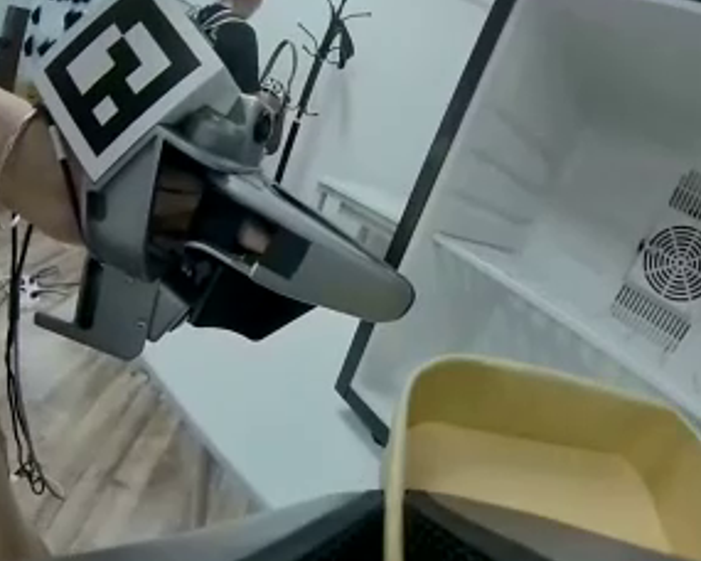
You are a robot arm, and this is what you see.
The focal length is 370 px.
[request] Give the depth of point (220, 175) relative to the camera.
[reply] about 0.145m
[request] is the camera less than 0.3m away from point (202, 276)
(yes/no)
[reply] yes
